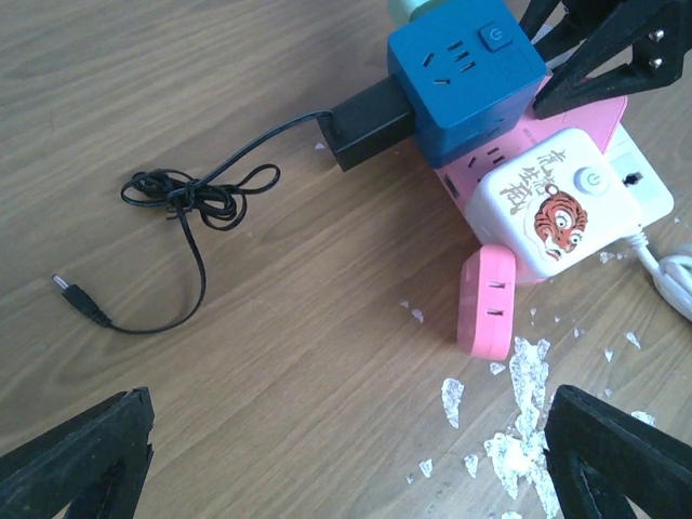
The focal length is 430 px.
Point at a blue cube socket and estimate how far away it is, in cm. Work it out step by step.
Pixel: (465, 76)
Endpoints: (411, 102), (527, 38)
Span in pixels = √((527 - 411)² + (102 - 38)²) = 132 px
True span ≈ 6.1 cm
Distance = focal length × true span / span in pixels = 430 × 6.1 / 132 = 19.9 cm
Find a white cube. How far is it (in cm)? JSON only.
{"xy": [551, 205], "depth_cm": 19.1}
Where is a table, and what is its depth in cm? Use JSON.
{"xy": [216, 357], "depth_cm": 22.1}
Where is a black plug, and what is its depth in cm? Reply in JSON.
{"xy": [368, 124], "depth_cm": 22.5}
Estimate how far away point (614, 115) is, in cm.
25.3
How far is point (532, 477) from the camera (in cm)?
24.1
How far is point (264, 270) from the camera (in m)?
0.241
